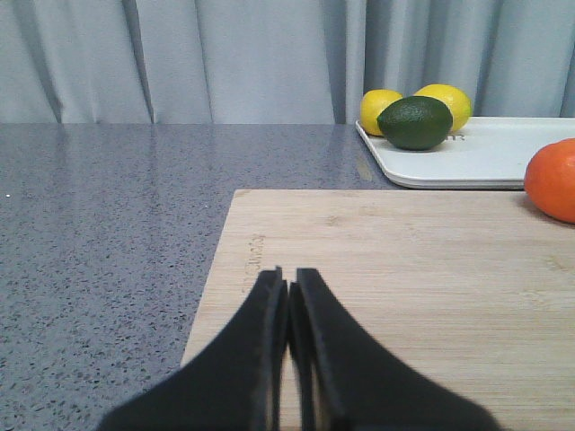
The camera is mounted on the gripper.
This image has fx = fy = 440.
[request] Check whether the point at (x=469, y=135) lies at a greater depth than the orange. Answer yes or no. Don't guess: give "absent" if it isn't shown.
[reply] Yes.
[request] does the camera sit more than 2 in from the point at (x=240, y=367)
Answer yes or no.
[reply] Yes.
